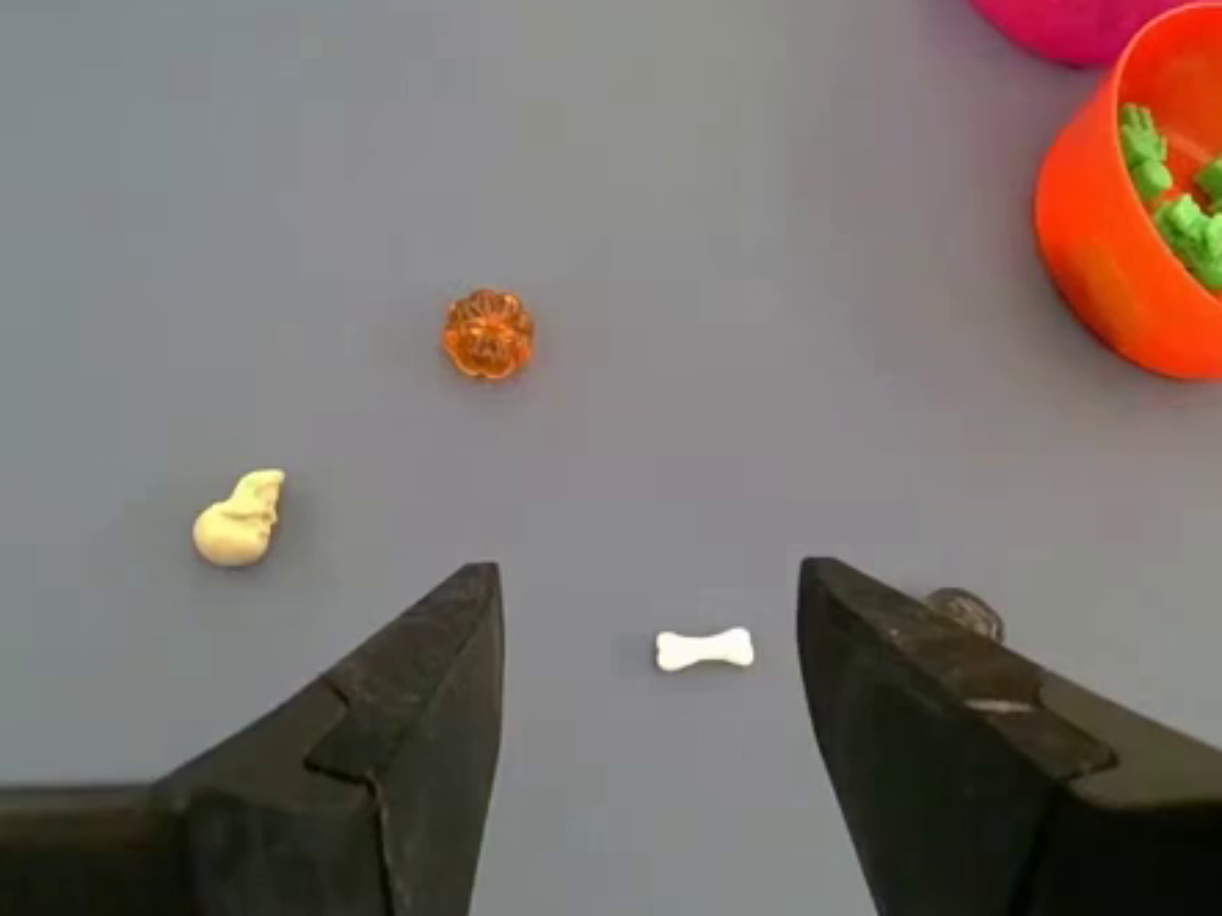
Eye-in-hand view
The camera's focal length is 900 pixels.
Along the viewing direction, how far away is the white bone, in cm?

About 22.2 cm.

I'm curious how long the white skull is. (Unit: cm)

About 2.1 cm.

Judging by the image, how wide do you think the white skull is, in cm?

About 1.5 cm.

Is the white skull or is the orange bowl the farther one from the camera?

The orange bowl.

